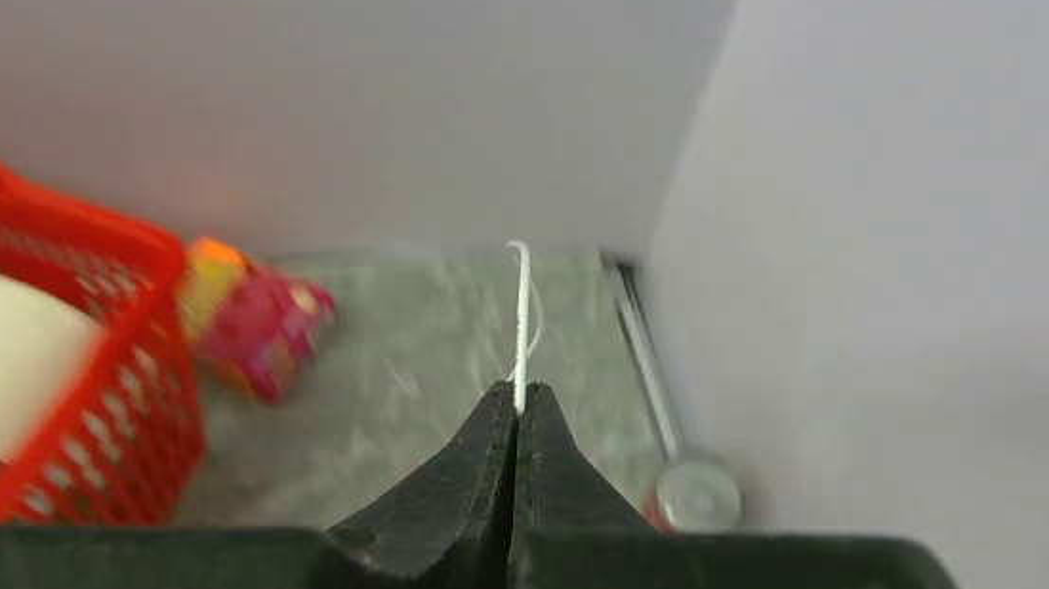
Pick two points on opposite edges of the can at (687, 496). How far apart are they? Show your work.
Actual size: about 6.8 cm
Opposite edges: (647, 496), (740, 496)
Size in the image = 740 - 647 = 93 px
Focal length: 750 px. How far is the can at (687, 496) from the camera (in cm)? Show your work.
Distance = focal length * actual size / size in the image = 750 * 6.8 / 93 = 54.8 cm
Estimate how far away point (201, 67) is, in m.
0.541
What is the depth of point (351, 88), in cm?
57.4
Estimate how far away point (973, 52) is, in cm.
33.8
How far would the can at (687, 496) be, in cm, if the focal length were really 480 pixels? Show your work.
Distance = focal length * actual size / size in the image = 480 * 6.8 / 93 = 35.1 cm
